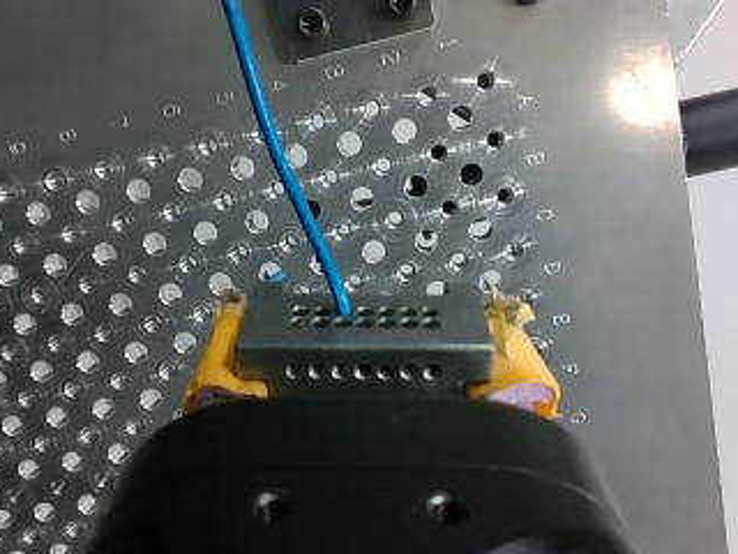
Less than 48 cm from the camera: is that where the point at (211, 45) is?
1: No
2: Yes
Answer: 2
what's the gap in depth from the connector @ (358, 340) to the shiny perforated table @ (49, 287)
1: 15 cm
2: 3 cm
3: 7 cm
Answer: 1
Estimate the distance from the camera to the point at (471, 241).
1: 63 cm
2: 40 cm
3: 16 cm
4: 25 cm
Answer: 4
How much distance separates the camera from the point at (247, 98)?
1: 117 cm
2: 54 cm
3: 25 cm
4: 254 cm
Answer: 3
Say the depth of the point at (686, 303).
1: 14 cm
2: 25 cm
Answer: 2
